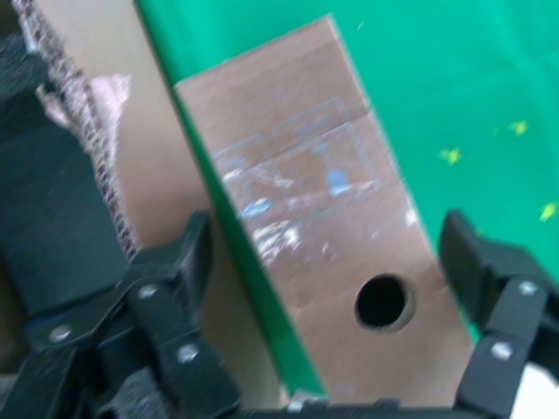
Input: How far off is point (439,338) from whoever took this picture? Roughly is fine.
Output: 0.14 meters
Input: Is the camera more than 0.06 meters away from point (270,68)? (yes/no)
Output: yes
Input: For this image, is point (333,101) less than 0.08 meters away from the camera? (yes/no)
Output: no
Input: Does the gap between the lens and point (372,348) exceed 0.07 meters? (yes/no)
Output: yes
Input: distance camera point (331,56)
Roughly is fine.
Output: 0.13 meters
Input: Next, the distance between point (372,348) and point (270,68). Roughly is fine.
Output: 0.10 meters
